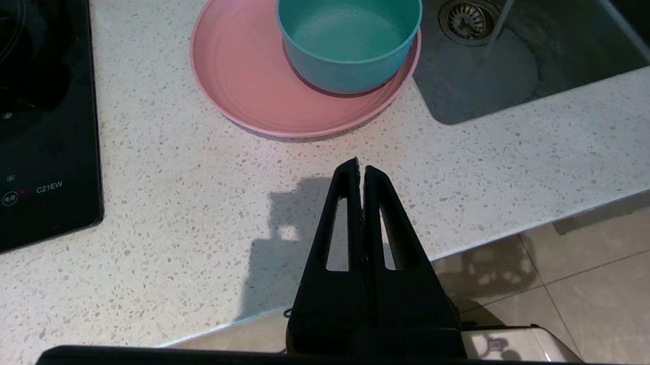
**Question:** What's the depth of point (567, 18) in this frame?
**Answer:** 31.8 centimetres.

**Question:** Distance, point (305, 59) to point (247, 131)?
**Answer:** 8.5 centimetres.

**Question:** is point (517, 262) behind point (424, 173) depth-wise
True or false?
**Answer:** True.

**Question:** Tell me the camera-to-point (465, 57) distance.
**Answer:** 30.8 centimetres.

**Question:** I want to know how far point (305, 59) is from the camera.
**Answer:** 25.0 centimetres.

